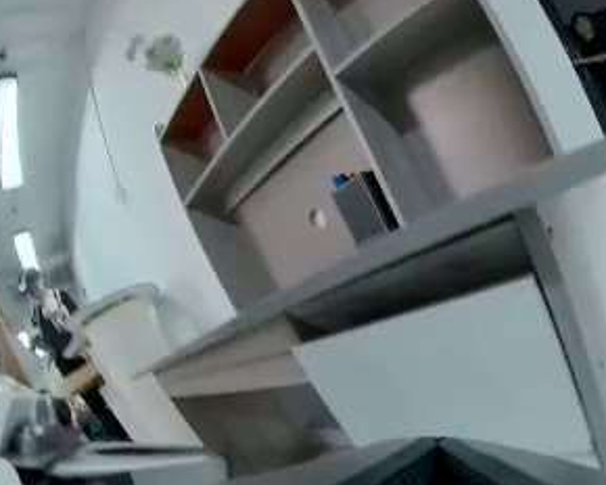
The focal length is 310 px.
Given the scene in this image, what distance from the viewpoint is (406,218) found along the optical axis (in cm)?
47.1

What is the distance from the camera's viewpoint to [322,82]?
1.811 ft

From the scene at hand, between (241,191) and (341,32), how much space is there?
0.434 meters

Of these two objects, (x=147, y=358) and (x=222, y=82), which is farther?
(x=147, y=358)

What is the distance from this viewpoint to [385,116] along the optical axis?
0.515 metres

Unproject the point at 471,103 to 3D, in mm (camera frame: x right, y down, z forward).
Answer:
(232, -218, 412)

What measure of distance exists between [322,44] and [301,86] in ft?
0.257

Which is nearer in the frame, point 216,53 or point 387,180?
point 387,180

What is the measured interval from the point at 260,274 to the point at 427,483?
85.8cm

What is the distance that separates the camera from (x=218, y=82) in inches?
28.55

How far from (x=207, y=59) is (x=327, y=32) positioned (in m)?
0.281

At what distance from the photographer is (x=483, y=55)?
14.89 inches

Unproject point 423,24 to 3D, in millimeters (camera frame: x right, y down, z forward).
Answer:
(133, -297, 366)

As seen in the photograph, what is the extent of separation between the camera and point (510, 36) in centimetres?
30.9

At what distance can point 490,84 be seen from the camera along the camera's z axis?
38.3cm

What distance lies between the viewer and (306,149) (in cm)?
67.7

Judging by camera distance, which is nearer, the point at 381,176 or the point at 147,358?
the point at 381,176
